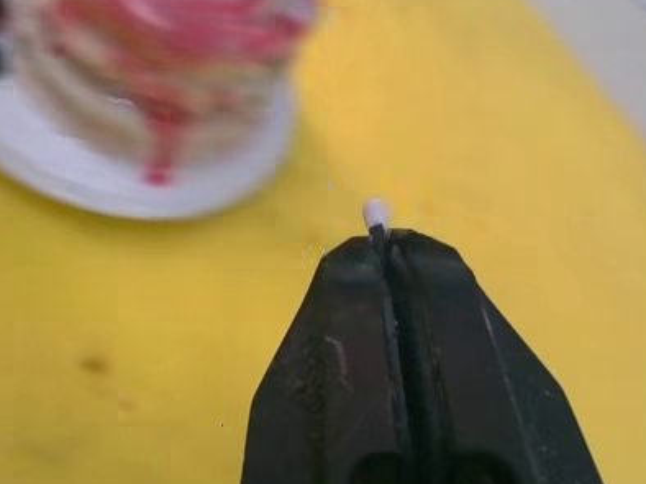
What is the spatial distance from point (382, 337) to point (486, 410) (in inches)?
0.52

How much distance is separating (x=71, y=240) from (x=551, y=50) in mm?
321

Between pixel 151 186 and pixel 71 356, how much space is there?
5.4 cm

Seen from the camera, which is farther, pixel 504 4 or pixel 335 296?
pixel 504 4

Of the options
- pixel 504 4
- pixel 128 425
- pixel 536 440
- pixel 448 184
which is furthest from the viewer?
pixel 504 4

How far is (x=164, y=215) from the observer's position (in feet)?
0.642

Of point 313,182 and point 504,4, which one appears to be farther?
point 504,4

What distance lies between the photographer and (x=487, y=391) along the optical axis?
0.065 metres

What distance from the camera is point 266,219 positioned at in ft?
0.743

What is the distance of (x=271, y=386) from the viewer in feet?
0.228

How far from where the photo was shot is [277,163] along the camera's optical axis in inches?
8.82

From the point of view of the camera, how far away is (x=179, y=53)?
6.39 inches

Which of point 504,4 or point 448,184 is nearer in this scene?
point 448,184

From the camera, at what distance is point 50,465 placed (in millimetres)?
162

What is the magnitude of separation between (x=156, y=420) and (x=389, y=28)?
8.63 inches

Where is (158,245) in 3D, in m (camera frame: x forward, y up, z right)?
(0.203, -0.001, -0.052)

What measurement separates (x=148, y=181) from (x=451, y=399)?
0.486 ft

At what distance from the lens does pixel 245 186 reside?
0.212 m

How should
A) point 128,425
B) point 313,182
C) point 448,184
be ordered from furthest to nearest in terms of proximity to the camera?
point 448,184 > point 313,182 > point 128,425

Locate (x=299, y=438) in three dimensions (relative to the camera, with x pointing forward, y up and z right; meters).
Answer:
(0.063, -0.019, -0.002)

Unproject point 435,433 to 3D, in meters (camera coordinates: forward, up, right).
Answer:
(0.064, -0.019, 0.011)

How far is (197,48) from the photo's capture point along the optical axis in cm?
16.3
